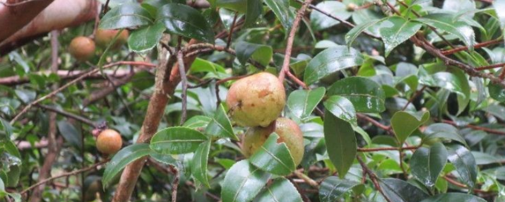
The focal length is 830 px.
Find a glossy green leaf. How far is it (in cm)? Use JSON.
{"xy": [339, 142], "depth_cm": 77.6}
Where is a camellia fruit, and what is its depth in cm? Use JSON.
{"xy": [284, 134], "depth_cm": 72.7}
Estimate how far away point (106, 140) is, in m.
1.08
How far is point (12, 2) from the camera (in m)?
0.97
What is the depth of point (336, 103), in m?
0.73
